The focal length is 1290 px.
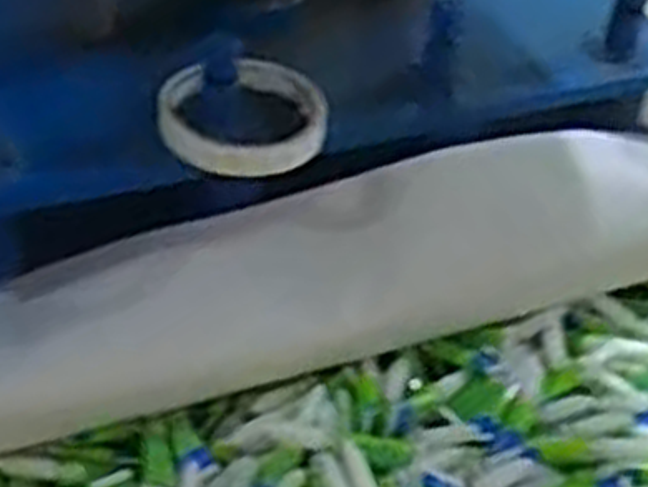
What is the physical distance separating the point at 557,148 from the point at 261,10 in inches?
7.54

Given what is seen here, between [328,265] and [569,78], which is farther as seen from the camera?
[569,78]

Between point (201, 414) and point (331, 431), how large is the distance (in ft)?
0.232

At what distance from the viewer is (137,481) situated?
662 millimetres

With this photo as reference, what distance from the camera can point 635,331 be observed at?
80.2 centimetres

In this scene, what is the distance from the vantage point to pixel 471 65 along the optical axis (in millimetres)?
743

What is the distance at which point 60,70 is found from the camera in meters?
0.732

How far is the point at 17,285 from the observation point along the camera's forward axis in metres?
0.678

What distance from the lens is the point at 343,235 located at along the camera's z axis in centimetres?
71.2

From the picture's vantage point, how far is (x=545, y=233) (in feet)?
2.384

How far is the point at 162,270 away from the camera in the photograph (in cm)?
68.0

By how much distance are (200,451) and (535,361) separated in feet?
0.657

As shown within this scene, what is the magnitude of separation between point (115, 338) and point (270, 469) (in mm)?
102

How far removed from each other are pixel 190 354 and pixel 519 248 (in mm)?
191

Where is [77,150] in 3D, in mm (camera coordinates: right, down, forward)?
(-131, -49, 676)

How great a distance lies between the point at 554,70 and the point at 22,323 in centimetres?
35.1

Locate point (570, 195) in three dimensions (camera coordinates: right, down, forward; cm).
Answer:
(13.9, -2.8, 73.8)

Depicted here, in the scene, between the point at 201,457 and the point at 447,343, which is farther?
the point at 447,343

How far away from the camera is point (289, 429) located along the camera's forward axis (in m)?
0.679

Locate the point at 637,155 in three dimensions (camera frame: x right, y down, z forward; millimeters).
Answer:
(185, -53, 775)
